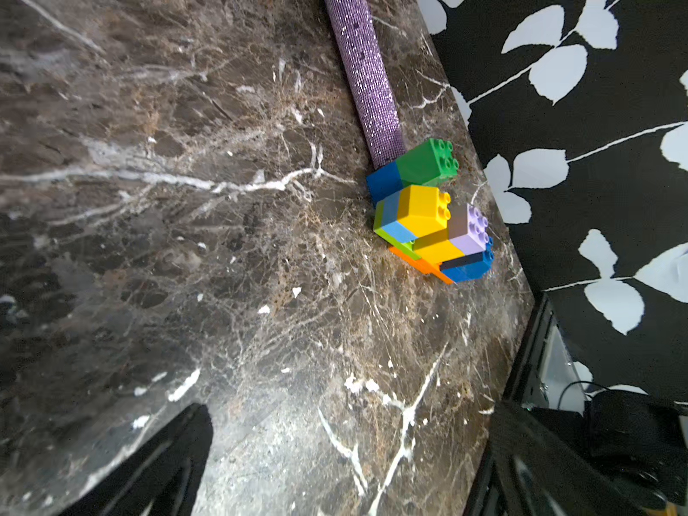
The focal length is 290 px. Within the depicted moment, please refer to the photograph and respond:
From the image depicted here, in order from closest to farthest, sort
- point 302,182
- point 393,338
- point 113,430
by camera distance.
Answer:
point 113,430, point 302,182, point 393,338

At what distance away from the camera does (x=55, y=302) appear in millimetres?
131

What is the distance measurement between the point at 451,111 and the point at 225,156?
1.417 ft

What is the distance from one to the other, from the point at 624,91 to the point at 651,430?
0.450 m

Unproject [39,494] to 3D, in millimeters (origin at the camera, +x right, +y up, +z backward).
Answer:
(-121, -88, -117)

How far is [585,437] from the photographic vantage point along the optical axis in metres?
0.326

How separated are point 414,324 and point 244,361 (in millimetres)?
178

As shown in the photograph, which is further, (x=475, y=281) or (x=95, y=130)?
(x=475, y=281)

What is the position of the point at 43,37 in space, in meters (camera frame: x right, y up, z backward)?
(-0.155, 0.107, -0.147)

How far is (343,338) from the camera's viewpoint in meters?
0.234

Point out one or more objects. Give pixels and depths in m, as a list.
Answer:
- yellow block (428, 214): 0.240 m
- glittery purple microphone (365, 80): 0.285 m

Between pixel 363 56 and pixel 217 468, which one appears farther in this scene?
pixel 363 56

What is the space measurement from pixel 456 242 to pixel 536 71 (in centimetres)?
44.0

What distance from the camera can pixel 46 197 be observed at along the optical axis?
13.6 cm

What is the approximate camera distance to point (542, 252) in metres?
0.589

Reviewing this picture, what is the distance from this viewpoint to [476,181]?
49.5 cm

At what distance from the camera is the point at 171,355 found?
156 mm

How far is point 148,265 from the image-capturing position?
0.157 m
